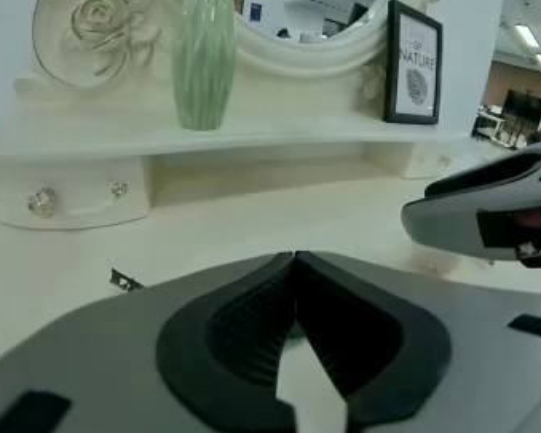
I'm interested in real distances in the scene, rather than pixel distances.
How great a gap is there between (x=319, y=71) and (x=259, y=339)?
33.6cm

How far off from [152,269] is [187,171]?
6.31 inches

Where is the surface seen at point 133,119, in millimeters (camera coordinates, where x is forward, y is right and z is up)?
(209, -139, 88)

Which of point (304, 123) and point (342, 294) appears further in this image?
point (304, 123)

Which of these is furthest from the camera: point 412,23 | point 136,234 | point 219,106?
point 412,23

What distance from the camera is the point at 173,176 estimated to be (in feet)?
0.989

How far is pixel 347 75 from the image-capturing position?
13.04 inches

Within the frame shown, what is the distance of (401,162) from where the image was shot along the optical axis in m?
0.376

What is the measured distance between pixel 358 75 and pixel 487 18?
2.164 ft

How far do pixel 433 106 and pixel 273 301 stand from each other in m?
0.466

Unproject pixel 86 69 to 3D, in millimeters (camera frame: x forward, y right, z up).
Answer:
(203, -214, 148)

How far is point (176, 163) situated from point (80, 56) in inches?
7.08

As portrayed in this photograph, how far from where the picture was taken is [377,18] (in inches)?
11.05

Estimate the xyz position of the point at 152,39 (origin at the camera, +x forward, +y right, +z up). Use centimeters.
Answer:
(21.1, -14.3, 19.2)

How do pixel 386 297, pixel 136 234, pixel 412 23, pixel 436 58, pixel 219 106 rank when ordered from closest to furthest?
pixel 386 297 → pixel 219 106 → pixel 136 234 → pixel 412 23 → pixel 436 58

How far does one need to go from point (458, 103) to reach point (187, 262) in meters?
0.818

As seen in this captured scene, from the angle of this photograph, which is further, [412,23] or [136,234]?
[412,23]

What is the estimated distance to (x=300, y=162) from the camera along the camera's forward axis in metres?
0.388

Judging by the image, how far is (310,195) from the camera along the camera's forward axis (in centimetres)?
31.6

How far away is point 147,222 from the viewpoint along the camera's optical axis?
0.767 feet

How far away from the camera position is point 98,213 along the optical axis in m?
0.203

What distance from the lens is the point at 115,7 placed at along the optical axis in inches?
6.49

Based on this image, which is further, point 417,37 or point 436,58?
point 436,58
